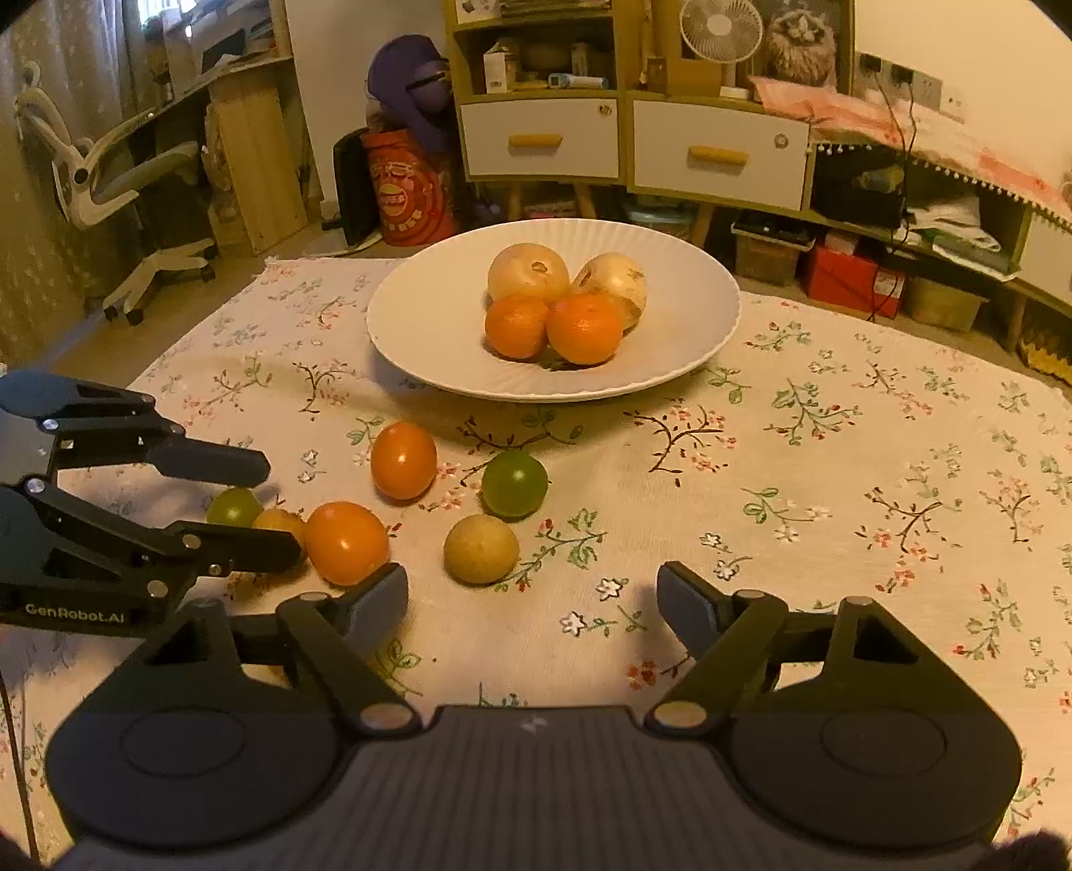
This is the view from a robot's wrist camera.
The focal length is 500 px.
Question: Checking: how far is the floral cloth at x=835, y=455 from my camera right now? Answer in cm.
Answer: About 20.7 cm.

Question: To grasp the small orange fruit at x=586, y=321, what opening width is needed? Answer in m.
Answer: About 0.038 m.

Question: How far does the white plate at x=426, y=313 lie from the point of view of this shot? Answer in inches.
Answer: About 11.2 in.

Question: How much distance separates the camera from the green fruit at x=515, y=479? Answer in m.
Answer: About 0.199 m.

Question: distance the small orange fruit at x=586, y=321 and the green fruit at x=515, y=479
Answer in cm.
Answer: About 9.0 cm.

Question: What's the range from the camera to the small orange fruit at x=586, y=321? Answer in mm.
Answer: About 237 mm.

